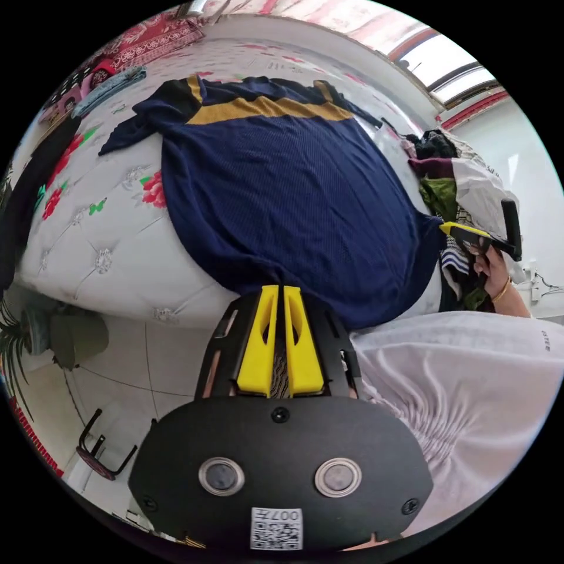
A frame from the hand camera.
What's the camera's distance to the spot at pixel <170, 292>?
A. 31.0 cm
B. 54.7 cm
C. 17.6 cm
C.
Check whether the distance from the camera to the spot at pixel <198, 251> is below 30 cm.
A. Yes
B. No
A.
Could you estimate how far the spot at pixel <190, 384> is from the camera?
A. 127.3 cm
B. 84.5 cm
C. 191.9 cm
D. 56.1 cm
B.
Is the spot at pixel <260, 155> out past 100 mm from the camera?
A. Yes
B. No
A.
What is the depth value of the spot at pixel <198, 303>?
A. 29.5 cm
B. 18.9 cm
B.
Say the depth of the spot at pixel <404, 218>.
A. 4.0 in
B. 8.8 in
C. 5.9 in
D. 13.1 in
D.
